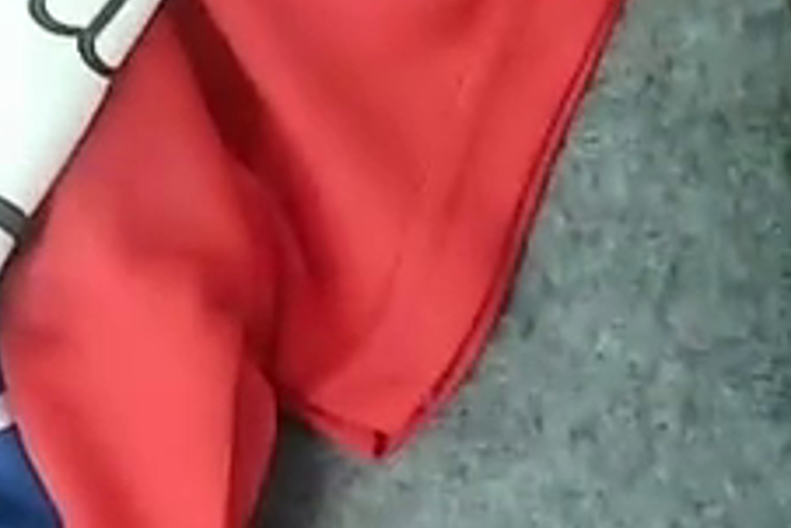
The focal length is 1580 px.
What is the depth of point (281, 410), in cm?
25.8
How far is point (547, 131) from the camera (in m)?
0.250
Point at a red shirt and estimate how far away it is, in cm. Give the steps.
Location: (288, 215)
Opposite edges: (67, 171), (448, 392)
Apparent size = √((448 − 67)² + (392 − 171)²) = 440 px
Real size ≈ 6.6 cm
Depth = focal length × real size / apparent size = 1580 × 6.6 / 440 = 23.7 cm
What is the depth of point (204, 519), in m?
0.227
